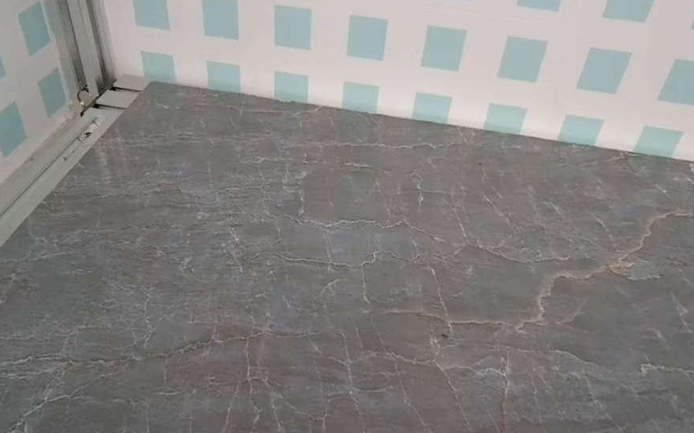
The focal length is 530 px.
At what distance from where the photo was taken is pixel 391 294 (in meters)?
0.281

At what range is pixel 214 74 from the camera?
471mm

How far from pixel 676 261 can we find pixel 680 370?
0.269 feet

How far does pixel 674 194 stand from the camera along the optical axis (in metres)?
0.373

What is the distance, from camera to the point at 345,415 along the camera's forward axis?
8.82 inches

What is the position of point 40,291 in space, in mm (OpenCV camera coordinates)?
(-156, 36, 260)

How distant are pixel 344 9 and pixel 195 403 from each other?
31.0cm

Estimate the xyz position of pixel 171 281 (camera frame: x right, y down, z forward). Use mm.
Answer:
(-92, 32, 273)

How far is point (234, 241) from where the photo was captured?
0.300 meters

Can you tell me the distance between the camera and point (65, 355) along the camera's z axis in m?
0.233

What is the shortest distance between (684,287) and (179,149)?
31.8 cm

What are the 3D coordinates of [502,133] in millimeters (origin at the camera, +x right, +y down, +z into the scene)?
(116, -57, 416)

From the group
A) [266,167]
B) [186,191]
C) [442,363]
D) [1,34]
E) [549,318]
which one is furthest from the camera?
[1,34]

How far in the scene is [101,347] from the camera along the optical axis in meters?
0.238

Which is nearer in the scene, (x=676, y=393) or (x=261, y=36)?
(x=676, y=393)

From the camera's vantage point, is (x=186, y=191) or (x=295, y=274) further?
(x=186, y=191)

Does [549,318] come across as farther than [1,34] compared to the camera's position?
No

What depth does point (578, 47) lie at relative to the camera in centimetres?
41.9

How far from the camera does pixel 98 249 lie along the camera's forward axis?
0.286m

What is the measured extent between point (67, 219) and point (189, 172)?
79mm

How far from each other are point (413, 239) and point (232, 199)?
113mm

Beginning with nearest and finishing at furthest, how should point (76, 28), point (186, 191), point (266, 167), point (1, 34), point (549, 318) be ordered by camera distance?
1. point (549, 318)
2. point (186, 191)
3. point (266, 167)
4. point (1, 34)
5. point (76, 28)
